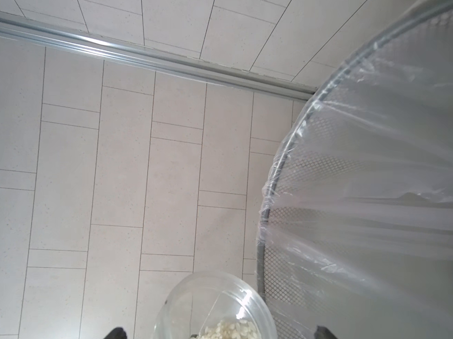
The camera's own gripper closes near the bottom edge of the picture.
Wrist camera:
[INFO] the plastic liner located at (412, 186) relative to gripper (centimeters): 18 to the right, then 1 up, then 13 forward
